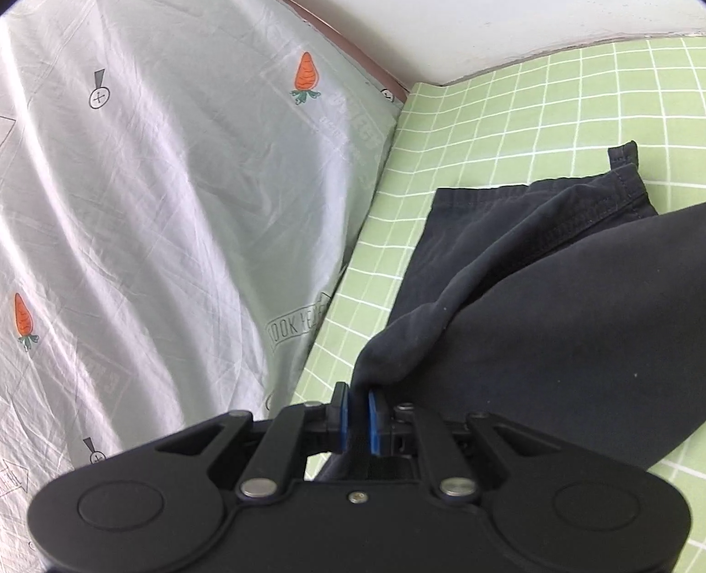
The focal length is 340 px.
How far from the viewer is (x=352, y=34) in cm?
42.9

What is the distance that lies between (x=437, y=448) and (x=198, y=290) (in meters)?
0.387

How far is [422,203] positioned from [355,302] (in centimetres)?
15.5

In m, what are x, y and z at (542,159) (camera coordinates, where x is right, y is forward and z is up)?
(0.194, 0.295, 0.134)

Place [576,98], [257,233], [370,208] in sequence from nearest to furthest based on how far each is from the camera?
[576,98] → [257,233] → [370,208]

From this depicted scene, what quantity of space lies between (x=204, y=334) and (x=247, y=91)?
0.308m

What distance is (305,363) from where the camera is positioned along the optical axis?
1.592 feet

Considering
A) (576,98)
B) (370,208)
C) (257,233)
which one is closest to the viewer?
(576,98)

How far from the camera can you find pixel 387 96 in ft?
1.564

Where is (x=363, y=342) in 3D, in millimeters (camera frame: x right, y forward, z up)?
(13, 404, -67)

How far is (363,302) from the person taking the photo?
433 millimetres

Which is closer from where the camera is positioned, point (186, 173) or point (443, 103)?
point (186, 173)

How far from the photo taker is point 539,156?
29.9cm

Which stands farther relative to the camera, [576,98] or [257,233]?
[257,233]

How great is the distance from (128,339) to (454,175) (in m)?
0.454

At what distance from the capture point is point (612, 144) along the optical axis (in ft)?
0.762

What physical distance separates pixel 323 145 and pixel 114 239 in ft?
0.935

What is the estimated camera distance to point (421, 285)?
33.8 centimetres

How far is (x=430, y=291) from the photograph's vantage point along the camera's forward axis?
0.324 meters

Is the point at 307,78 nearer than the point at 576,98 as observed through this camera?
No

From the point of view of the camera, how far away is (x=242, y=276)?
0.408 metres

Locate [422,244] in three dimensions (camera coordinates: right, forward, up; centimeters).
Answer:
(7.6, 36.8, 4.6)

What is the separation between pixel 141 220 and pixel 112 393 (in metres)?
0.231
